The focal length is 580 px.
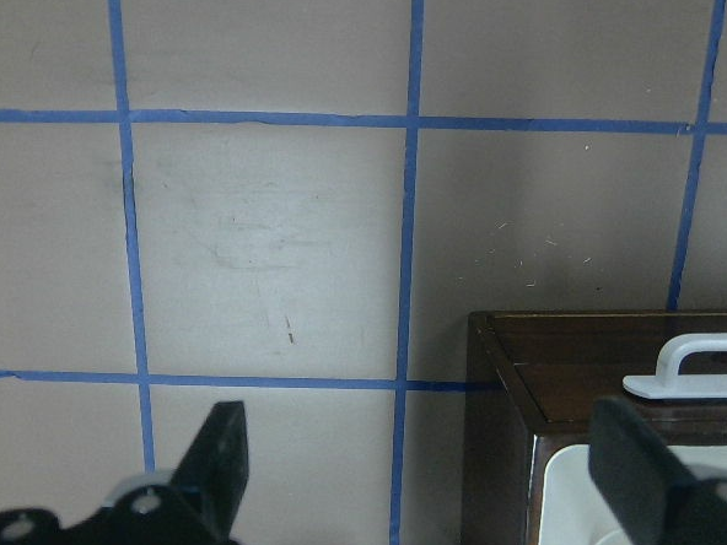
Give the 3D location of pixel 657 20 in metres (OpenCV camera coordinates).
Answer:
(0.234, -0.201, 0.448)

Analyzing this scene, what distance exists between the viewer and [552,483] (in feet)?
1.01

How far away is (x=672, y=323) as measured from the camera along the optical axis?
0.47m

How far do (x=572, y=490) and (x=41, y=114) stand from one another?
0.48 m

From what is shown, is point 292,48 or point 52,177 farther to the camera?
point 52,177

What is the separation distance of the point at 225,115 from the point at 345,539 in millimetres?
420

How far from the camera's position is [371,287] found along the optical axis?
51.1 centimetres

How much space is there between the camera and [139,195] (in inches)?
19.53

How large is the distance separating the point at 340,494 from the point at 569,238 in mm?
324

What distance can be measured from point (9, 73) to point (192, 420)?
0.34m

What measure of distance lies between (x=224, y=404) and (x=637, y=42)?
456 mm

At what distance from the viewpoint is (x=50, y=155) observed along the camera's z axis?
0.49 meters

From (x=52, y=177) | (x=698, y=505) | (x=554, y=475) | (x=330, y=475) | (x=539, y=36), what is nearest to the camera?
(x=698, y=505)

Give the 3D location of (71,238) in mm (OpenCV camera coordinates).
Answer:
(-255, -30, 507)

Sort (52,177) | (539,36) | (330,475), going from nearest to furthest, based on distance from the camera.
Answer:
(539,36)
(52,177)
(330,475)

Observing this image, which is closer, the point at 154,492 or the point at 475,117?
the point at 154,492

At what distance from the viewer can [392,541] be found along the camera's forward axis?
1.886 feet

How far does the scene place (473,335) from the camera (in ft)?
1.61

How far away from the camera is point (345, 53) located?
46.2 centimetres

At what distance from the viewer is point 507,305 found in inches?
20.11

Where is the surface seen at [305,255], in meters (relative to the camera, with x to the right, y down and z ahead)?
(-0.051, -0.015, 0.505)

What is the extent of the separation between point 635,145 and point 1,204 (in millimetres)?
542

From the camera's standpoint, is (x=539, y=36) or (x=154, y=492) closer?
(x=154, y=492)
